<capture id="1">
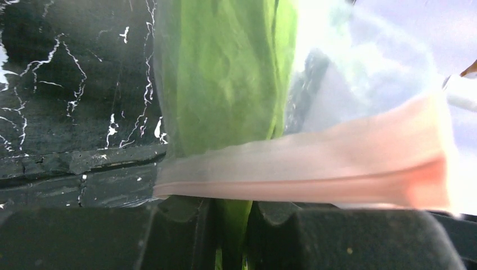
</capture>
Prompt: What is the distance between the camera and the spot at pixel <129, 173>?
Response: 333 mm.

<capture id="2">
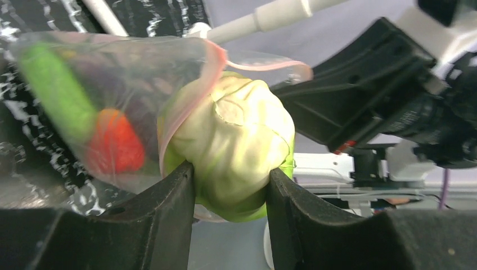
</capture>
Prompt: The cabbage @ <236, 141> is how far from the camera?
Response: 122 mm.

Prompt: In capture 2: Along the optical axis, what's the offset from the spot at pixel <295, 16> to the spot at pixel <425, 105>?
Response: -97 mm.

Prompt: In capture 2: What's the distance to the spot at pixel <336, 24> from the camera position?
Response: 616 mm.

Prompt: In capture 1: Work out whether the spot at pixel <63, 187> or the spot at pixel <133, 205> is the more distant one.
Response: The spot at pixel <133, 205>.

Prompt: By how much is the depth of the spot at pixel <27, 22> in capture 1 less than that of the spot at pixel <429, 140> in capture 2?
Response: 48 mm.

